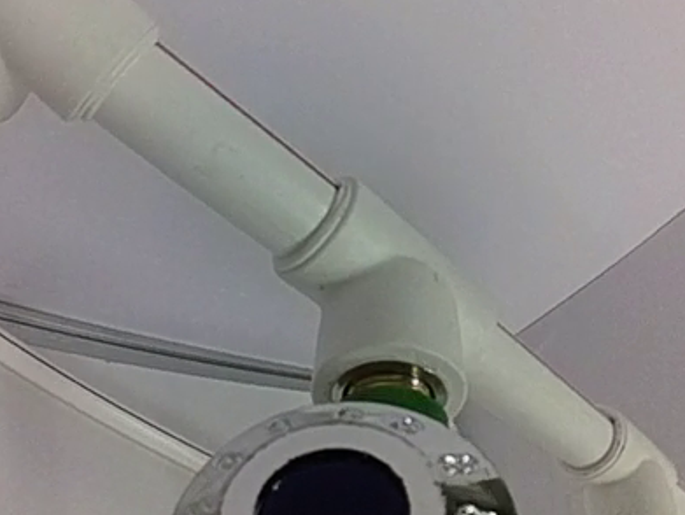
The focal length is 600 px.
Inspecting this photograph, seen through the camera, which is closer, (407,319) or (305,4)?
(407,319)

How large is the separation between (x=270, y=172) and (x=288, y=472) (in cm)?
8.4

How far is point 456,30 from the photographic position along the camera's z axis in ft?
1.461

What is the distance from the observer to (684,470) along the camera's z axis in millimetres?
746

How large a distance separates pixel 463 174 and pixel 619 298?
1.508 ft

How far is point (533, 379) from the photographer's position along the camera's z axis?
180 millimetres

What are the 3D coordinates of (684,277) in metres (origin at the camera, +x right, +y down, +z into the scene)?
(0.530, 0.036, 0.825)

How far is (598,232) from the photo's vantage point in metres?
0.796

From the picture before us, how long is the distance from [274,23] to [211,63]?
53 millimetres

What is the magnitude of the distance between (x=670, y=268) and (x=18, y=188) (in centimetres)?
88.0

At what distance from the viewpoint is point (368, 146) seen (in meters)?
0.519

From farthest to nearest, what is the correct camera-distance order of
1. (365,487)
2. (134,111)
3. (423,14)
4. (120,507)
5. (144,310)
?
(144,310) → (120,507) → (423,14) → (134,111) → (365,487)

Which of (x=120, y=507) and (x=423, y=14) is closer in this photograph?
(x=423, y=14)

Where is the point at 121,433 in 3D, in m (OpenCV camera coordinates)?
(-0.203, 0.162, 0.509)

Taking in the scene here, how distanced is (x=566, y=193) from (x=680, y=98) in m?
0.184

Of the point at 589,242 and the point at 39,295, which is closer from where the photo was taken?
the point at 39,295

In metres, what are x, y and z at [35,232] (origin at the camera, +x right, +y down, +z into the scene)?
(-0.265, -0.020, 0.471)

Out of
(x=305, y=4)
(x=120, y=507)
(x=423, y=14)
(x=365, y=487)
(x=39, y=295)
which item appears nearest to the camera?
(x=365, y=487)

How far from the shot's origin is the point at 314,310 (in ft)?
2.322

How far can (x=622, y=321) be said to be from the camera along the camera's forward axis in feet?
2.865

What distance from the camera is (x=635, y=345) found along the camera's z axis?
84.9cm

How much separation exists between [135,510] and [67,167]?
11.60 inches

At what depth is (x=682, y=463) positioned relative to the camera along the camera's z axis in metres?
0.750
